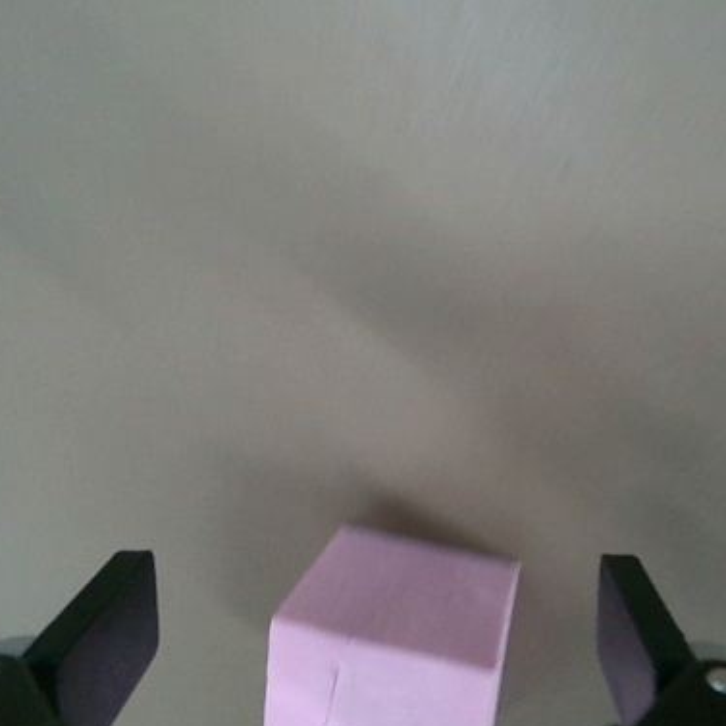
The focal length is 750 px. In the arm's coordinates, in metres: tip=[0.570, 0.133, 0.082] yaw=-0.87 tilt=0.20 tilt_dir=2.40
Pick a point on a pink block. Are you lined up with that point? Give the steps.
Pink block: pixel (389, 634)
Where the gripper would land: (447, 469)
Offset right in the picture: about -0.009 m
Offset up in the picture: about -0.032 m
Picture right, in the arm's axes = (cos(yaw), sin(yaw)) = (cos(-0.87), sin(-0.87)) = (0.645, -0.764)
Picture up, in the arm's axes = (-sin(yaw), cos(yaw)) = (0.764, 0.645)
Move = offset right * picture right + offset up * picture up = -0.009 * (0.645, -0.764) + (-0.032) * (0.764, 0.645) = (-0.030, -0.014) m
New position = tip + move = (0.570, 0.133) + (-0.030, -0.014) = (0.540, 0.119) m
Length of the move = sqrt((-0.030)^2 + (-0.014)^2) = 0.033 m
Lined up (within 0.02 m)? 0.033 >= 0.02, so no
